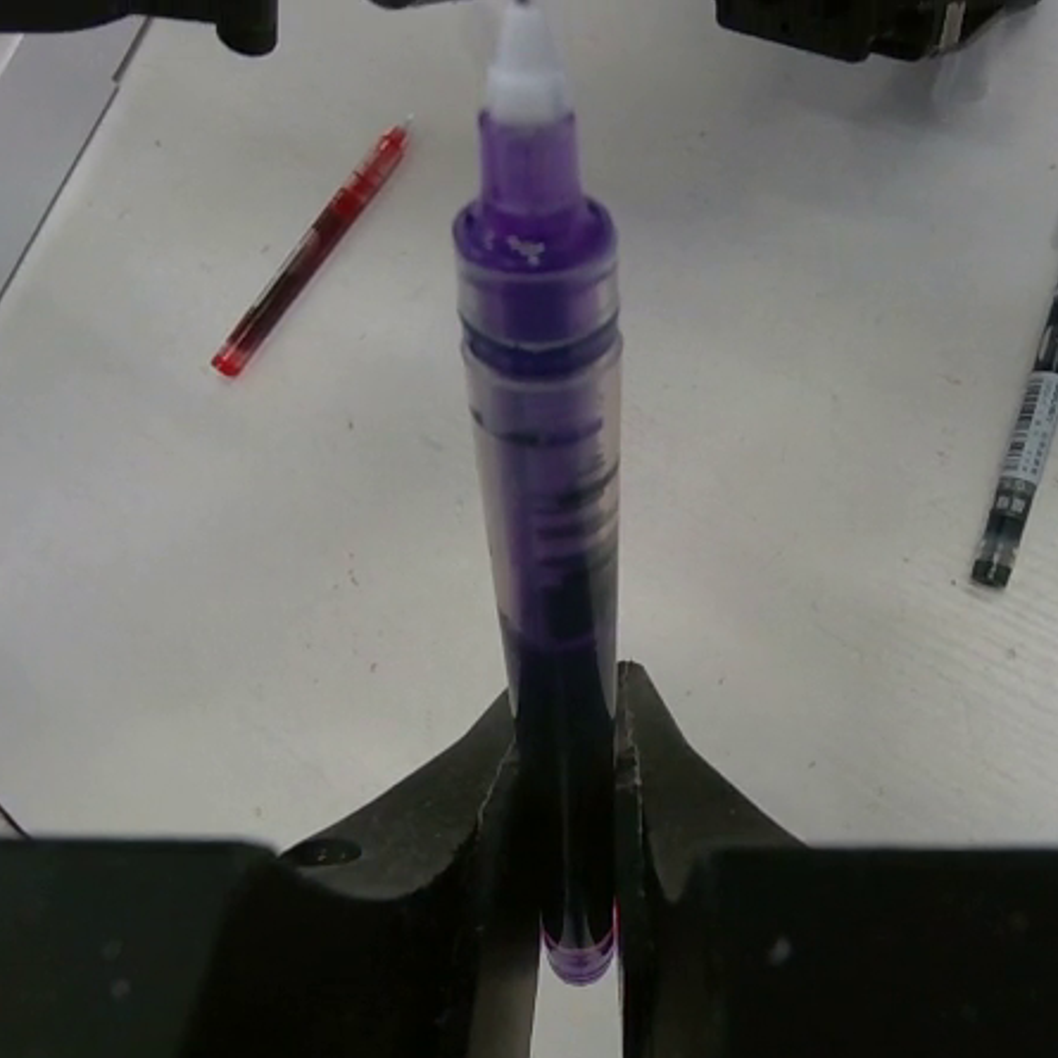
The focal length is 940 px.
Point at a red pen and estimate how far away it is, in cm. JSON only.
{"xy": [364, 184], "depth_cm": 35.2}
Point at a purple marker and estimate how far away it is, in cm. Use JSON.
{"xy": [533, 238], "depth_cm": 5.4}
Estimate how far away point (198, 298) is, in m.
0.381
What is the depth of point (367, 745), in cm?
30.9
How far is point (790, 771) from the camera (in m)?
0.258
